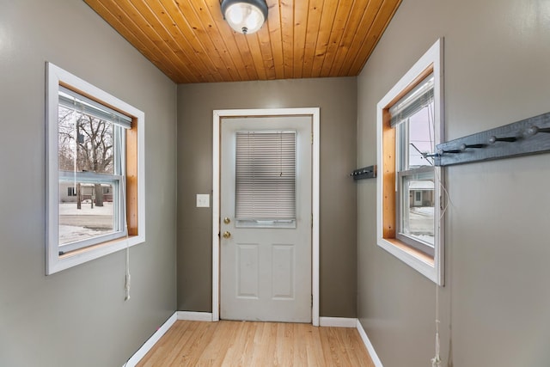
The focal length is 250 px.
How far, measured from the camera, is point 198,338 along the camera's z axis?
2.29 metres

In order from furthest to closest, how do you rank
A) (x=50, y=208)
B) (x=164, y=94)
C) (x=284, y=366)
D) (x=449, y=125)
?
(x=164, y=94), (x=284, y=366), (x=50, y=208), (x=449, y=125)

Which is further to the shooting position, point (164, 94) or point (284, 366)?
point (164, 94)

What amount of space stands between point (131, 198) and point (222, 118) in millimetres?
1165

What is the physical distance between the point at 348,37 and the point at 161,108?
1.73 metres

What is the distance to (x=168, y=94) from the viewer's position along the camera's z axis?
248 cm

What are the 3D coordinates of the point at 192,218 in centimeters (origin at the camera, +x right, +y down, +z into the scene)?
(-86, 37, 263)

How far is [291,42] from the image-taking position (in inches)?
74.7

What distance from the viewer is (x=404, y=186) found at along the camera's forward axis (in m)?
1.74

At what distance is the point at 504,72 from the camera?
75 centimetres

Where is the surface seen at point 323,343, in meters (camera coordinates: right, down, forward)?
(0.43, 1.41, 2.21)

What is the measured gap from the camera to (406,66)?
4.67 feet

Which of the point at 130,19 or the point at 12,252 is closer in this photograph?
the point at 12,252

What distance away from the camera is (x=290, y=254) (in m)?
2.57

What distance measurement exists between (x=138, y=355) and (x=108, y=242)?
973mm

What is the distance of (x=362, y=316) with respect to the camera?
2.30 metres

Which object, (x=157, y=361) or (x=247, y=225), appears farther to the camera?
(x=247, y=225)

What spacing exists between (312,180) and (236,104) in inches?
43.6

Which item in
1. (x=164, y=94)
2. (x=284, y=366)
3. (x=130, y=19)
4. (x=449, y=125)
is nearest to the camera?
(x=449, y=125)

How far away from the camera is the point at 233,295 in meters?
2.61

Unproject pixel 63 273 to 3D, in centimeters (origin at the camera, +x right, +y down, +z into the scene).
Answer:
(-112, 48, 133)

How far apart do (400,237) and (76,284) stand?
2.01 metres

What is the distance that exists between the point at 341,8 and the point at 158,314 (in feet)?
9.15
